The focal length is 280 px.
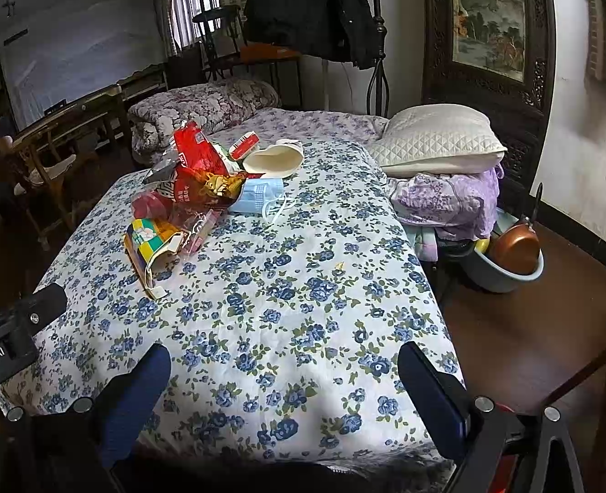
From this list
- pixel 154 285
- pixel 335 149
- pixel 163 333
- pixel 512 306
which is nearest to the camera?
pixel 163 333

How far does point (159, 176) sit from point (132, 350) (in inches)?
6.20

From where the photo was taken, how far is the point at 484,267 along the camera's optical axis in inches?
29.85

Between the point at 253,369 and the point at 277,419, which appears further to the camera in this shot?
the point at 253,369

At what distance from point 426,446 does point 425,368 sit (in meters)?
0.103

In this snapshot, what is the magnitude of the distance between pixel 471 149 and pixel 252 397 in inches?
22.93

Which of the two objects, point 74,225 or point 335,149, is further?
point 74,225

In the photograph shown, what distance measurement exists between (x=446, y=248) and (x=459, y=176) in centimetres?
16.1

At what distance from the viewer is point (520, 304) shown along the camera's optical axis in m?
0.772

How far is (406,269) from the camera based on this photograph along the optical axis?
0.814 ft

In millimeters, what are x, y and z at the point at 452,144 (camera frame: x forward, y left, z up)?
(514, -321, 221)

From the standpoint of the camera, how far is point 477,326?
0.734 meters

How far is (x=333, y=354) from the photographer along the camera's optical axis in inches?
7.55

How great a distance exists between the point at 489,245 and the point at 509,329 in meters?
0.285

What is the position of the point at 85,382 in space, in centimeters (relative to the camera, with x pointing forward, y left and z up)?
(16.7, 18.8, -11.5)

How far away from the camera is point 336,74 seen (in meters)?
1.417

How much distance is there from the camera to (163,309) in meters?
0.229

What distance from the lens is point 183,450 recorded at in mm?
139

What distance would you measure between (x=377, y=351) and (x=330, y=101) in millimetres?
1664

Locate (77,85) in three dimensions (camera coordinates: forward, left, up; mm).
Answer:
(1920, 2389, 1840)

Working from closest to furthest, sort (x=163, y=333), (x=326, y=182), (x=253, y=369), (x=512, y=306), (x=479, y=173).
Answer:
(x=253, y=369) < (x=163, y=333) < (x=326, y=182) < (x=479, y=173) < (x=512, y=306)

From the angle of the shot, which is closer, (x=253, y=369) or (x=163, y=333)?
(x=253, y=369)

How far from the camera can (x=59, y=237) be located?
48.99 inches
